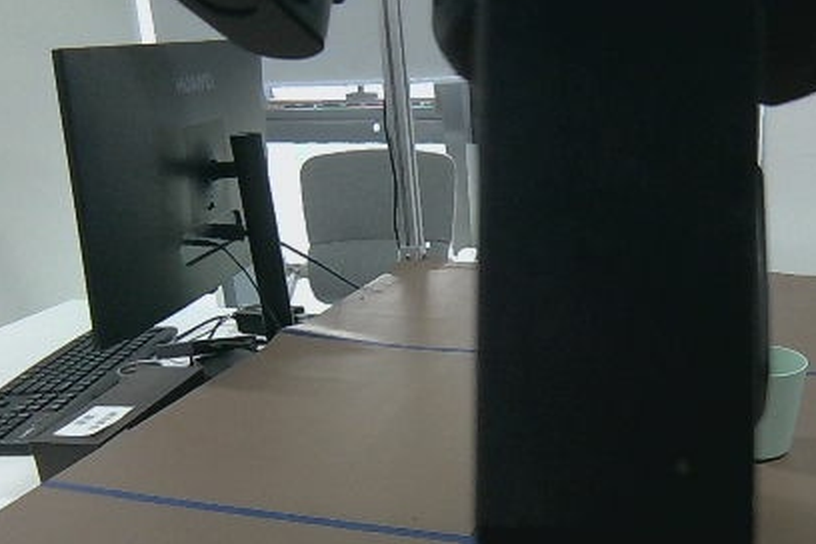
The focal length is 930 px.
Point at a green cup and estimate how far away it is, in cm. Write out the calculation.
Pixel: (789, 365)
Opposite edges: (770, 459), (790, 349)
Span in pixels = sqrt((790 - 770)^2 + (459 - 349)^2) = 112 px
Actual span: about 9.8 cm
Distance from the camera = focal length * actual span / span in pixels = 930 * 9.8 / 112 = 81.4 cm
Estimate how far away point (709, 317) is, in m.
0.12
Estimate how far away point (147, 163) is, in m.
1.06
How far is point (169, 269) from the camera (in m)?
1.12
